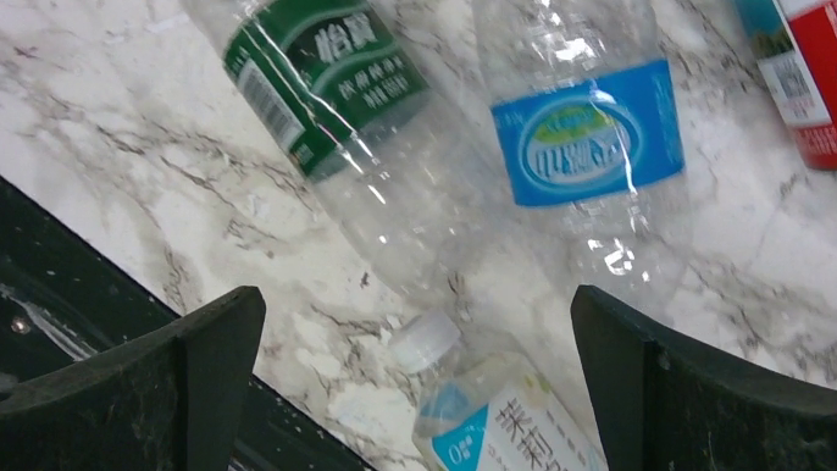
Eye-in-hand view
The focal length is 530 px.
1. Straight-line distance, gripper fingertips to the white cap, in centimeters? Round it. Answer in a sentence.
The fingertips are 8 centimeters from the white cap.
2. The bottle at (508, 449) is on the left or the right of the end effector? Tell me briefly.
Right, I think.
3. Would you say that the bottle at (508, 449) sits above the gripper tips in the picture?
No.
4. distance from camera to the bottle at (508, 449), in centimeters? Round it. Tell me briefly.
Maybe 21 centimeters.
